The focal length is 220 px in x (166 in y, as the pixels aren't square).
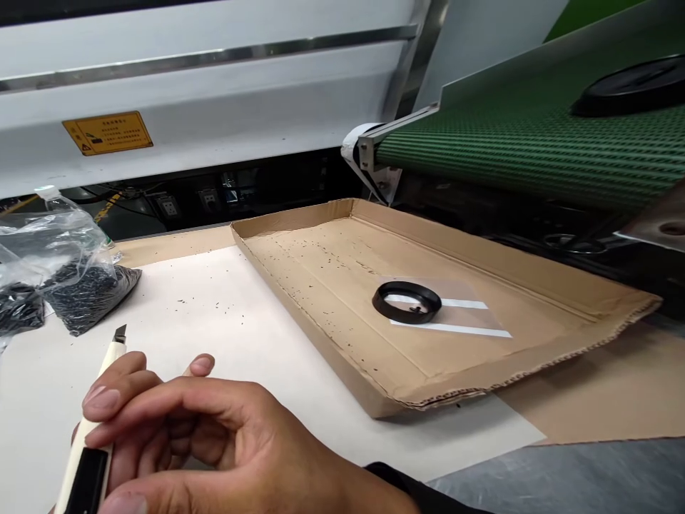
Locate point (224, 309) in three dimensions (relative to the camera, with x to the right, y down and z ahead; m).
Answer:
(-0.169, 0.110, 0.312)

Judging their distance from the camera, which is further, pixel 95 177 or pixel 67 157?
pixel 95 177

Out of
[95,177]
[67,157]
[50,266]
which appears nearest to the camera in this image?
[50,266]

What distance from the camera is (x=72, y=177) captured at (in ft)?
0.988

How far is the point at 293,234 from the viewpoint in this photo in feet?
1.718

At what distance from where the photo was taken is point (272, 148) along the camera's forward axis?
0.510 m

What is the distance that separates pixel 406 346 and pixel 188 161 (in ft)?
1.955

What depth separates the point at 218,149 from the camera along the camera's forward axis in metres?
0.439

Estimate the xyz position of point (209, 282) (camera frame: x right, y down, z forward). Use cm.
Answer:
(-22.6, 6.4, 35.6)

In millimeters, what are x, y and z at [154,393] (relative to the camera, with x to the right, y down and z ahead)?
(-91, 97, 90)

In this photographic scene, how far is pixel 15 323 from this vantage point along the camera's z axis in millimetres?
182

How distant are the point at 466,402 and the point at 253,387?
0.236 metres

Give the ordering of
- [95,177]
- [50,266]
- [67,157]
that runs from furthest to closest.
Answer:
1. [95,177]
2. [67,157]
3. [50,266]

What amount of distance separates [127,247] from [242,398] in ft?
1.842

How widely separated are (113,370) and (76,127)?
1.848ft

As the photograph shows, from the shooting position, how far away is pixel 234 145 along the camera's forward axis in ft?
1.482

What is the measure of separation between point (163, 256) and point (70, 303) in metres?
0.222

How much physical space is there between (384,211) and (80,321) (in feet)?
2.036

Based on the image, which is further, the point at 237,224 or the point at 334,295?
the point at 237,224

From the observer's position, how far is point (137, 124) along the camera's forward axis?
316 mm

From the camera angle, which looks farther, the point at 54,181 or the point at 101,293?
the point at 54,181

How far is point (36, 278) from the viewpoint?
0.195 metres

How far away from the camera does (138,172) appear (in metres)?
0.376
